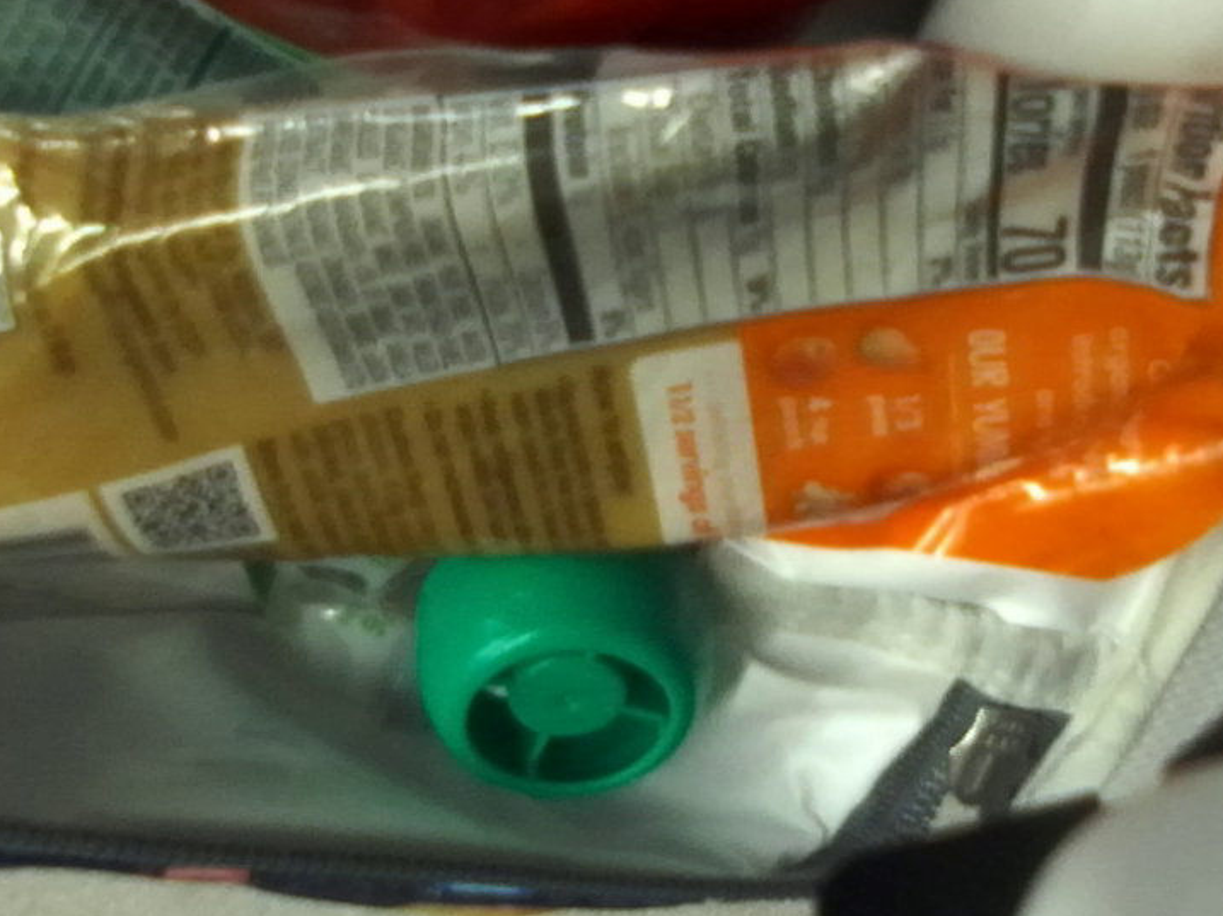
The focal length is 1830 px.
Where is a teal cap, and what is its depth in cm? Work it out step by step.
Location: (558, 684)
Edge pixels: (418, 680), (692, 671)
Span in pixels = √((692 − 418)² + (680 − 671)²) = 274 px
Physical span ≈ 2.9 cm
Distance = focal length × physical span / span in pixels = 1830 × 2.9 / 274 = 19.4 cm
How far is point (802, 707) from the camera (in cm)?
20.4
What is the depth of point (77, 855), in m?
0.175
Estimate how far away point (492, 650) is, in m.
0.188
